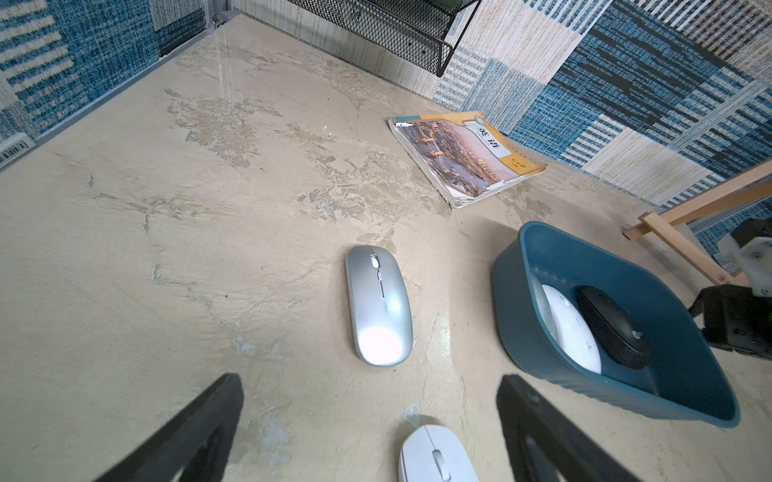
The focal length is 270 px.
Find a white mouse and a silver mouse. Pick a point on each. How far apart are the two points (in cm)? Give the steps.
White mouse: pixel (432, 456), depth ~ 19.0 cm
Silver mouse: pixel (382, 320), depth ~ 23.1 cm
Difference across the image ~ 8.5 cm
Depth difference = 23.1 - 19.0 = 4.1 cm
Straight-line distance = sqrt(difference across the image**2 + depth difference**2) = sqrt(8.5**2 + 4.1**2) = 9.4 cm
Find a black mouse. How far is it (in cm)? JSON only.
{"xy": [620, 338], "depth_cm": 31.3}
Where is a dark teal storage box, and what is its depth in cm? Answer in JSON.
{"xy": [682, 387], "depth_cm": 30.8}
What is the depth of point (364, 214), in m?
0.320
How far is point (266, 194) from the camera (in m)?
0.288
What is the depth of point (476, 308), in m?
0.301
